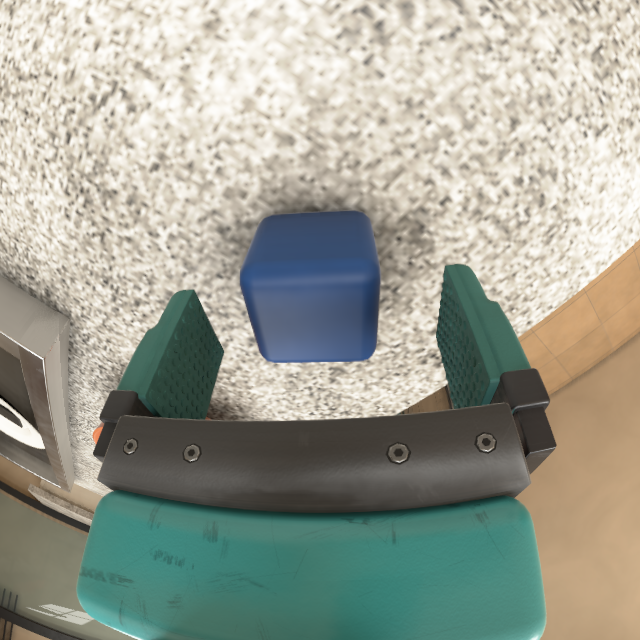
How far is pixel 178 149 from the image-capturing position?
0.436 ft

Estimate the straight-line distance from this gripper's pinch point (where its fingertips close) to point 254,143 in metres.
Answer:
0.082

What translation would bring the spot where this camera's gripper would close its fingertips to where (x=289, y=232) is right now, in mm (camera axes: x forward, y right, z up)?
(4, -13, 34)

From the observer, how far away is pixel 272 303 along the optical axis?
125 mm

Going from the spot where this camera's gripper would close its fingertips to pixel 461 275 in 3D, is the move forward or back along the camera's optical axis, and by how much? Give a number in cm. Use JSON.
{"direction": "back", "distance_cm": 2.6}

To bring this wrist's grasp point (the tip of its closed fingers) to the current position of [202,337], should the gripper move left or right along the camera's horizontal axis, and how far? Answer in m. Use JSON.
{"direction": "left", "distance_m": 0.047}

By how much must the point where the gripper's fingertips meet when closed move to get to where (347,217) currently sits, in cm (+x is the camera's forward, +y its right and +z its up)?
(1.1, 1.2, 4.3)

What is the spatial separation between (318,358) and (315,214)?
0.065 meters

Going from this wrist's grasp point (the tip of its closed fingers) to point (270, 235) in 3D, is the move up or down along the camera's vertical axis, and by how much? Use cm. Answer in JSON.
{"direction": "up", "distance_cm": 3.3}

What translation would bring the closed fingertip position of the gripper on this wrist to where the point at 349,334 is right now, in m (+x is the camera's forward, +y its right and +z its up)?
(0.004, 0.012, -0.009)

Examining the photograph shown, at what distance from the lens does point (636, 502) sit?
0.956 m

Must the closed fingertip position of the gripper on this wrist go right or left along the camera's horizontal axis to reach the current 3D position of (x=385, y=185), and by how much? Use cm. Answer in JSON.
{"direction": "right", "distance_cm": 3.0}

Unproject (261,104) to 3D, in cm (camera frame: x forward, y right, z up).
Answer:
(12.0, -2.5, 9.2)

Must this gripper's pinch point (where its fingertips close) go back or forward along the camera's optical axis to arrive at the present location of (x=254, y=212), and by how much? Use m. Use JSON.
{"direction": "forward", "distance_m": 0.026}

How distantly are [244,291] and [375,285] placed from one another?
0.162ft

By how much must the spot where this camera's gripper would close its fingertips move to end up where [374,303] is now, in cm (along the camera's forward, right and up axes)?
(-0.5, 2.1, 0.4)

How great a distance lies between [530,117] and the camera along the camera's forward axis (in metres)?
0.112

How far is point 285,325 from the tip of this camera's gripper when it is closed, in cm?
1.5

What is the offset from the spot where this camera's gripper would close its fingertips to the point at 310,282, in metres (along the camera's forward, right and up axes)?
(-0.013, -0.004, 0.011)

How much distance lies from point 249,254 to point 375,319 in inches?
2.23
